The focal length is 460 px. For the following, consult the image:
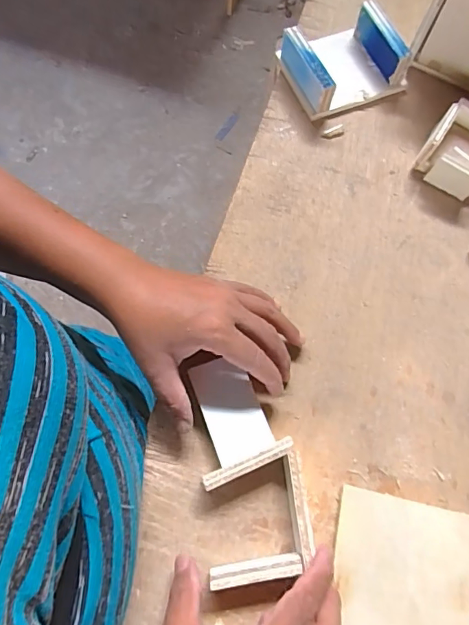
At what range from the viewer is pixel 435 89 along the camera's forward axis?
487mm

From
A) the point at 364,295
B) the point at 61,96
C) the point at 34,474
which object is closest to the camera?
the point at 34,474

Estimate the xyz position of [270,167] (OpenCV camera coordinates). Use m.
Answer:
(0.038, -0.151, 0.453)

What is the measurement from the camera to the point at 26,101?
4.318 feet

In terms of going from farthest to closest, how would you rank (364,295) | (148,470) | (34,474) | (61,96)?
(61,96), (364,295), (148,470), (34,474)

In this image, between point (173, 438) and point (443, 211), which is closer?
point (173, 438)

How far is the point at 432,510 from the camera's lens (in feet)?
1.22

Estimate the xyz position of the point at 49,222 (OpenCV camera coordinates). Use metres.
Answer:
(-0.138, -0.070, 0.343)

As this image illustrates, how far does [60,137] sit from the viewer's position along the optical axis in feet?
4.24

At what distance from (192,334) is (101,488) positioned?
10.9 centimetres

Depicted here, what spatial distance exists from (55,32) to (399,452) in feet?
5.52

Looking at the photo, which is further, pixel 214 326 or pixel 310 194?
pixel 310 194

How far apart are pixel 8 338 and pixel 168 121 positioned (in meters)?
1.29

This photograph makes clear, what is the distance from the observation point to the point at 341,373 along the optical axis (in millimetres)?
399

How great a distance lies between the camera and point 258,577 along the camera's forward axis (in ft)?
1.10

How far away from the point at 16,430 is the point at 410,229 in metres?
0.37

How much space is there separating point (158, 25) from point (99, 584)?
1.62 m

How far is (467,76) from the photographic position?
46.0 cm

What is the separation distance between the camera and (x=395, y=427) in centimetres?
38.9

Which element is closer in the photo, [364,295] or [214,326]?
[214,326]

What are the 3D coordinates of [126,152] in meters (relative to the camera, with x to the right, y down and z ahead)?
(-0.316, -0.476, 1.309)

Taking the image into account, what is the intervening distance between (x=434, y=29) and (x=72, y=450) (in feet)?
1.62

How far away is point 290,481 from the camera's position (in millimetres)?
357
